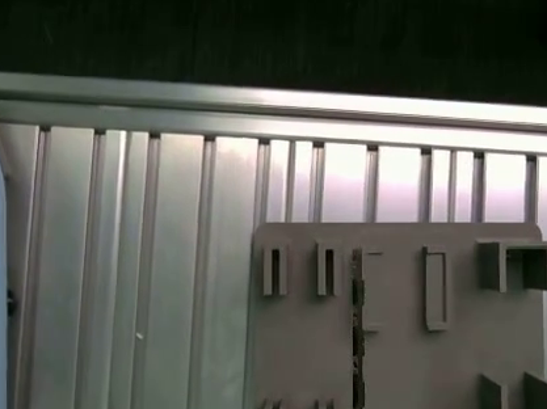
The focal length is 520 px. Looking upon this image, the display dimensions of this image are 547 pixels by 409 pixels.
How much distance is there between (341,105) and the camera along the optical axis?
1.248 ft

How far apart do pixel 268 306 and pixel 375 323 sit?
0.076m

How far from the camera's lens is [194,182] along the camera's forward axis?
1.253 feet

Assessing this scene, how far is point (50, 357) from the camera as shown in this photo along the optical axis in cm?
37.7

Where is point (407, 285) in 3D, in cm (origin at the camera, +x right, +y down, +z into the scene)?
(9.5, 5.7, 36.1)

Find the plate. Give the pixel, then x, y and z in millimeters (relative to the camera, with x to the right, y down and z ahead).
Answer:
(471, 354), at (141, 107, 353)

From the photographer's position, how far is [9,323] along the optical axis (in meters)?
0.381

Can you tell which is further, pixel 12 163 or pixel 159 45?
pixel 159 45

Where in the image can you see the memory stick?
(358, 331)

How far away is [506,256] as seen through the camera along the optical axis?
0.349 m

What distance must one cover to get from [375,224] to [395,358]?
0.315 feet

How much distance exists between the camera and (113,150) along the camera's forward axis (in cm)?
38.8

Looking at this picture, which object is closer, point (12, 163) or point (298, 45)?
point (12, 163)

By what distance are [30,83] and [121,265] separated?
147 mm

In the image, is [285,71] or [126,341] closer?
[126,341]

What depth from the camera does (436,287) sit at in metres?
0.351

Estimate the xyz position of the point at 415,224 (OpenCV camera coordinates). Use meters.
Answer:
(0.102, 0.015, 0.365)

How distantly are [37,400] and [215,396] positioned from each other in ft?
0.412

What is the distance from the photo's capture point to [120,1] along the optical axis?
1.240 metres
